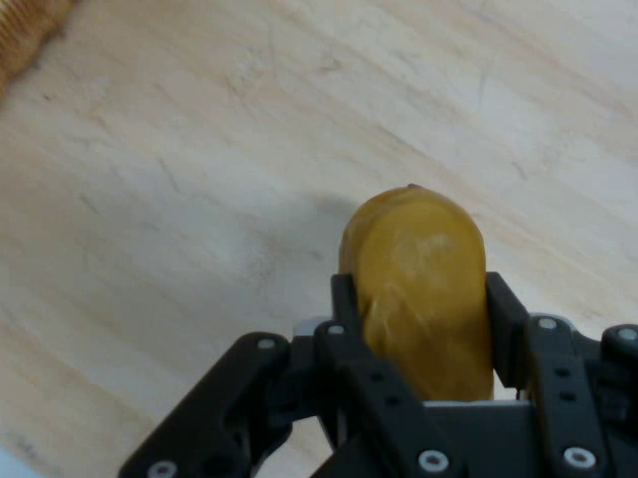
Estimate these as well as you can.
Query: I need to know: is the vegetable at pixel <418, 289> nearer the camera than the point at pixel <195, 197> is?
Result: yep
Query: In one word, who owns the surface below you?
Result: I can't tell who owns it from a photo.
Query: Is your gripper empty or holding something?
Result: Holding something
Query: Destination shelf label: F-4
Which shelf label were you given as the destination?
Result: The destination shelf label is F-4.
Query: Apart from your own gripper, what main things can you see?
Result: A rounded yellow-brown object, a pale wooden surface, a brown ribbed item at the edge
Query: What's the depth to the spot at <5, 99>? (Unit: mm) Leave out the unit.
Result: 285
